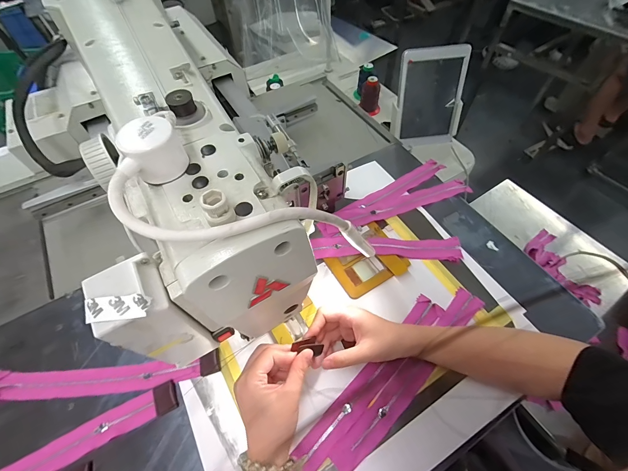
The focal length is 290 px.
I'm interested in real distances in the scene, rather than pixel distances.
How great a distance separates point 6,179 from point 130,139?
0.78 m

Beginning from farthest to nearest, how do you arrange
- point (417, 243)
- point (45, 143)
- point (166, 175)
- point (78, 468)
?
point (45, 143), point (417, 243), point (78, 468), point (166, 175)

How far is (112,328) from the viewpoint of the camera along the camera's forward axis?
0.18 metres

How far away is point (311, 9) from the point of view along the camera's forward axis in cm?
87.7

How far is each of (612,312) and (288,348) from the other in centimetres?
79.5

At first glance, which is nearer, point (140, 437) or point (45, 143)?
point (140, 437)

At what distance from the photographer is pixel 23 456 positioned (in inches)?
14.02

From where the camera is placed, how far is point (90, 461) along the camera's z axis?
1.138ft

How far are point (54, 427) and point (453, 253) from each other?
0.60 metres

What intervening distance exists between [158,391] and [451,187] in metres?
0.58

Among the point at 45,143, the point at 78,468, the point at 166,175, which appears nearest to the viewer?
the point at 166,175

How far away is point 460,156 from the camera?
763mm

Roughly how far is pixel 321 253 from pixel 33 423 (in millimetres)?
431

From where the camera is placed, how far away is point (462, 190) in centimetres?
55.4

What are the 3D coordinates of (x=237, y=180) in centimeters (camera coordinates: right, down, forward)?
(-5.9, -4.2, 22.6)

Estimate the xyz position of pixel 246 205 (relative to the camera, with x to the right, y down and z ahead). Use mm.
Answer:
(-49, -22, 213)

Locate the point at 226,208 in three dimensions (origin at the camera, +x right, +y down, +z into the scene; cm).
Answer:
(-5.9, -1.8, 19.7)

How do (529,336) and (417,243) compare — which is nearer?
(529,336)

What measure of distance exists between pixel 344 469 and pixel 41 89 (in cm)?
95.0

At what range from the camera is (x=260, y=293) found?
0.767 feet

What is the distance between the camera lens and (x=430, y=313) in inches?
16.89

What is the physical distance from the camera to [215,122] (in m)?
0.27
